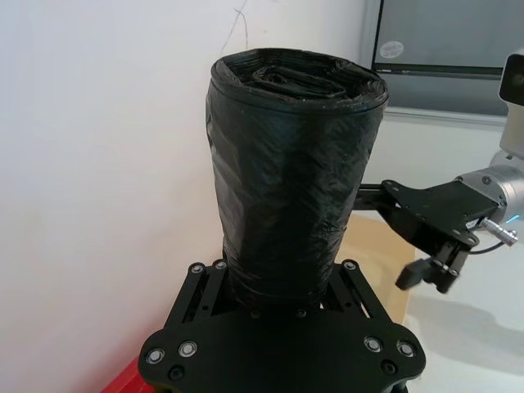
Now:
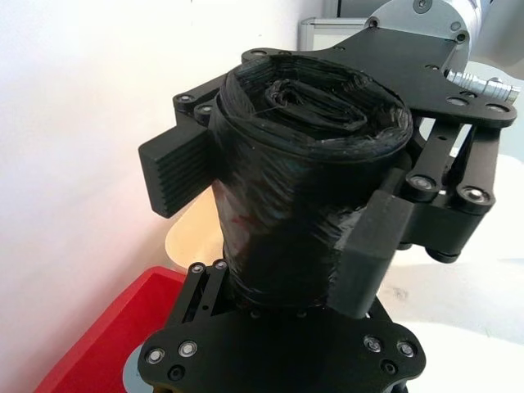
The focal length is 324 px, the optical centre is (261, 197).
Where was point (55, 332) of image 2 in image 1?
[92, 374]
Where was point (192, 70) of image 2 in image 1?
hidden
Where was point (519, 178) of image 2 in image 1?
out of view
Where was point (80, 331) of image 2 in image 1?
[111, 376]
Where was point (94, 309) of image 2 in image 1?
[126, 357]
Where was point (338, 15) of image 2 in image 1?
hidden
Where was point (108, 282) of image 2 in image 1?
[142, 331]
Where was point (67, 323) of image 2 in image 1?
[103, 367]
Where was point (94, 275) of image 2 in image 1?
[132, 324]
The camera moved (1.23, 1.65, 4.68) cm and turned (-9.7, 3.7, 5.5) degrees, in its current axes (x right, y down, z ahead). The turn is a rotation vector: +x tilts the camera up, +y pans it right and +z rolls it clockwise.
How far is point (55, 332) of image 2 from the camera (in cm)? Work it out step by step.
In image 1: (92, 374)
Lens distortion: small
Corrected for the turn = (92, 374) rotated by (9.7, -3.7, -5.5) degrees = (94, 328)
Disparity in x = 94 - 55 = 39 px
Pixels from centre = 94 - 261 = -167 px
Depth = (focal length × move right - pixels from centre × move ahead) / disparity = (324 × 1.23 - (-167) × 4.68) / 39 = (398.52 - (-781.56)) / 39 = 1180.08 / 39 = 30.3 cm
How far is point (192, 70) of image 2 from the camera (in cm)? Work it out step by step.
In image 1: hidden, so can't triangulate
Depth by eye ≈ 42.8 cm
